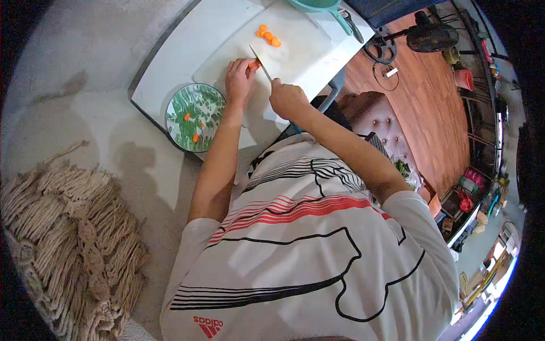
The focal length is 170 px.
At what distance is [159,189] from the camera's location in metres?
0.395

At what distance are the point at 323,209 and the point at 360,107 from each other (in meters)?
1.039

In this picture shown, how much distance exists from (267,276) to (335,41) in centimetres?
63.1

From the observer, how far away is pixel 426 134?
4.340 ft

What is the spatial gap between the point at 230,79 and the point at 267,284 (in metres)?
0.447

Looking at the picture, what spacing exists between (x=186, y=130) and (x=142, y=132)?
0.506 feet

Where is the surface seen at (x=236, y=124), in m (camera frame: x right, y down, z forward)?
(-0.068, -0.106, 0.423)

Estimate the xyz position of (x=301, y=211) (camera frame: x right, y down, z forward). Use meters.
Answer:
(0.050, 0.058, 0.220)

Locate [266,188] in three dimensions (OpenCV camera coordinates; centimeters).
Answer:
(0.4, 3.4, 28.5)

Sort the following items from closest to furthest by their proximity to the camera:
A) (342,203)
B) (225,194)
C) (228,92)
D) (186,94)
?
(342,203)
(225,194)
(228,92)
(186,94)

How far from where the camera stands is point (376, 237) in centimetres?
15.9

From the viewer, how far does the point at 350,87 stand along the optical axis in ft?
4.131

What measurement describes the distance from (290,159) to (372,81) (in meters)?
1.471

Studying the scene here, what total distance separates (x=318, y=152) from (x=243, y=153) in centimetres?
26.6

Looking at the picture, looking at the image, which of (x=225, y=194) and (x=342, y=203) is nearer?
(x=342, y=203)

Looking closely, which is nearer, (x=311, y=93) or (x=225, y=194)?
(x=225, y=194)

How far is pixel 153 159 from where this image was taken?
435 mm

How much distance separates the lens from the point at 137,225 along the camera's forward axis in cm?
24.9

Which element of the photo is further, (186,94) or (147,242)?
(186,94)

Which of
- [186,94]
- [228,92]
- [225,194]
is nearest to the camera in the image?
[225,194]

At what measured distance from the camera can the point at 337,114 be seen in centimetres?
108.6

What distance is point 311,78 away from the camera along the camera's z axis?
481 mm

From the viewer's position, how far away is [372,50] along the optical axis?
1.053 metres
